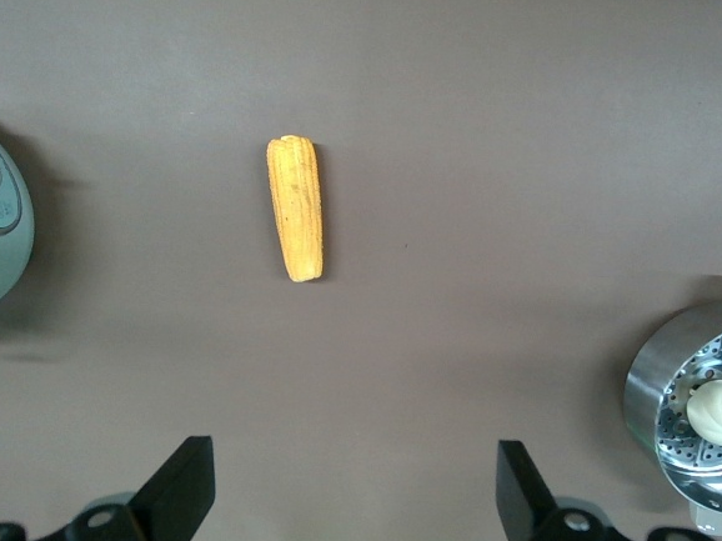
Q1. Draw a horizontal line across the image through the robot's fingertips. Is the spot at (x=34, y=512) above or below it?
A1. Below.

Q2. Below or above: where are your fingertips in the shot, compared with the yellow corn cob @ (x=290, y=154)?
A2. Below.

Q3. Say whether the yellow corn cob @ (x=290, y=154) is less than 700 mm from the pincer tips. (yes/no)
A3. Yes.

